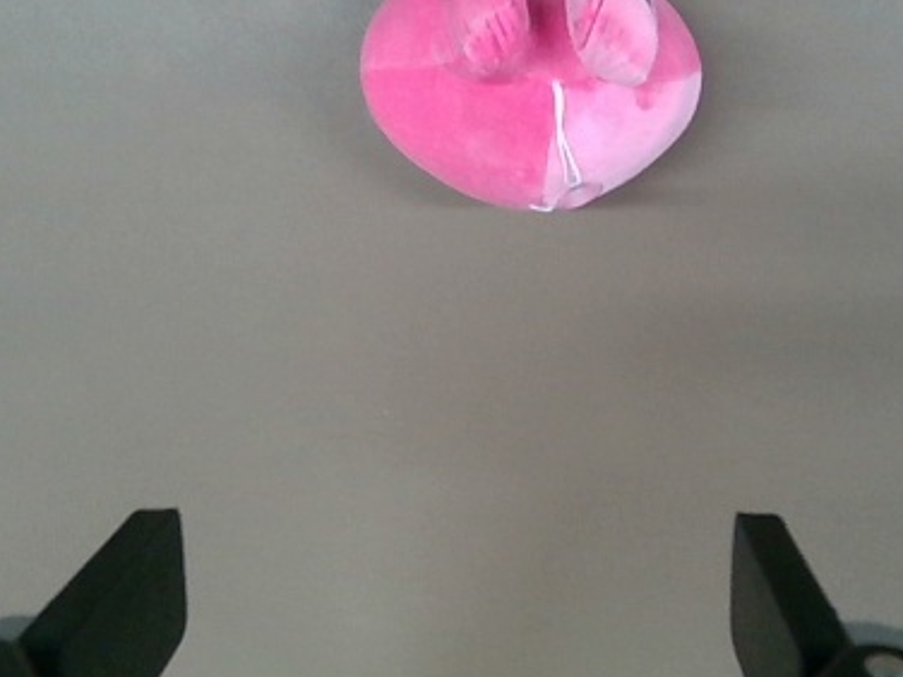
Q1. how far do I still have to push forward to be even with the pink toy at (x=527, y=68)
Reply in plain English.
A1. About 30 centimetres, forward only.

Q2. What horizontal-and-vertical displacement aligns the gripper with the pink toy at (x=527, y=68)? Reply in plain English.
A2. 1 centimetre right and 11 centimetres up.

